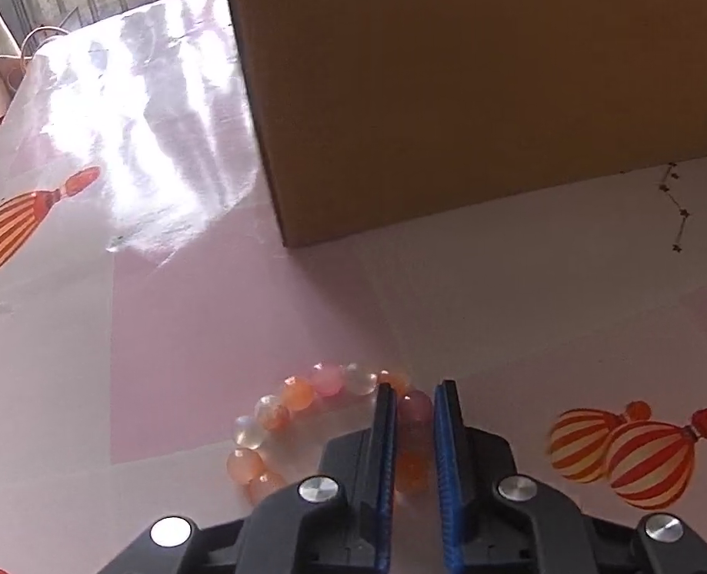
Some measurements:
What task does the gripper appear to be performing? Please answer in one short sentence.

The gripper appears to be grasping a beaded bracelet.

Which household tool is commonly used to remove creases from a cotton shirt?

A clothes iron

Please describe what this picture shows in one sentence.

A dark two-jawed gripper is positioned around part of a pink and orange beaded bracelet on a pale, glossy surface printed with striped hot-air balloons, with a brown cardboard box behind it.

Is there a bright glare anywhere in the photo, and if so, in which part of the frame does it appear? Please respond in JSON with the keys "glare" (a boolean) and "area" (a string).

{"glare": true, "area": "upper left"}

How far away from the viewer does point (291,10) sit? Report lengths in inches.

Close to 4 in.

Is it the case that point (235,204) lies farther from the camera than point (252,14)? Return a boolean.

True

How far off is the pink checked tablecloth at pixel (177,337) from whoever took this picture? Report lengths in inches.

Its depth is about 6 in.

